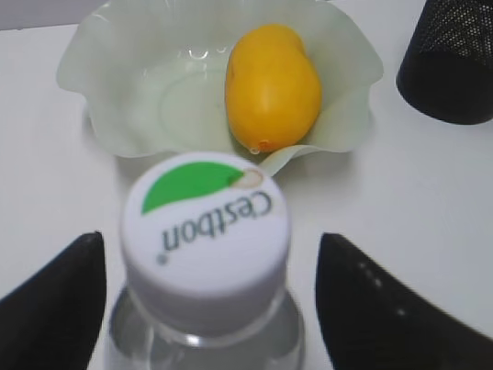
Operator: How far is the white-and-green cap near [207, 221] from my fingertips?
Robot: 4.0 centimetres
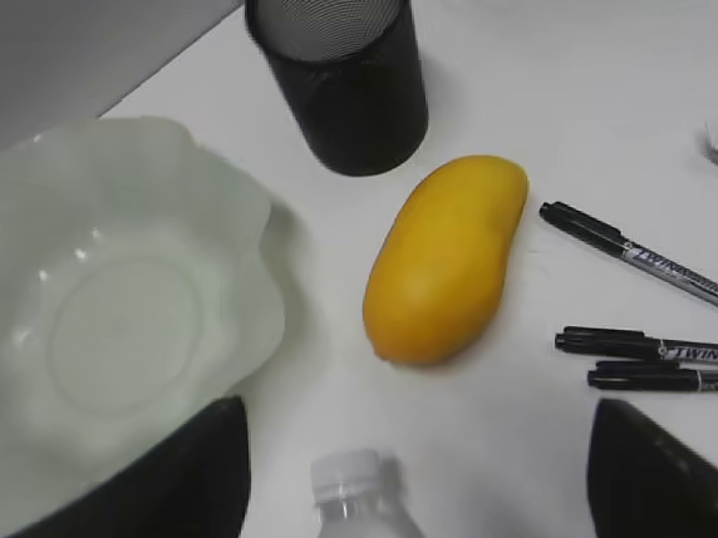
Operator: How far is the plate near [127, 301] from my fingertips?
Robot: 29.3 centimetres
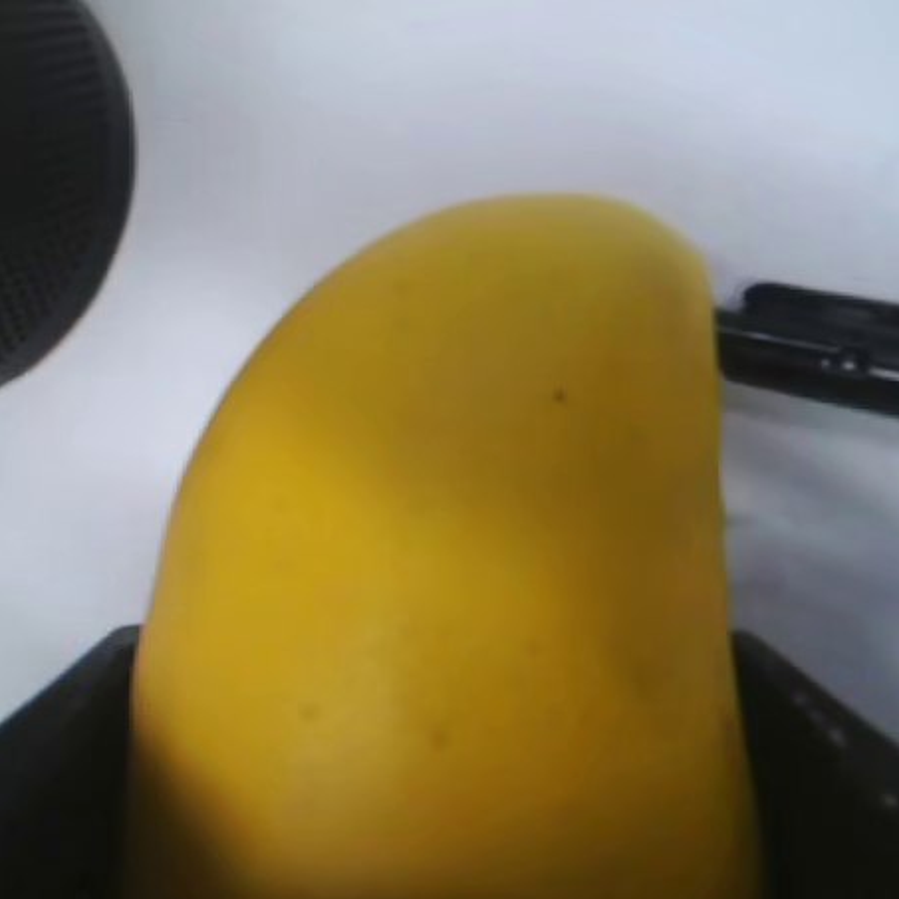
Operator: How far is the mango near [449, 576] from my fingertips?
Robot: 4.9 centimetres
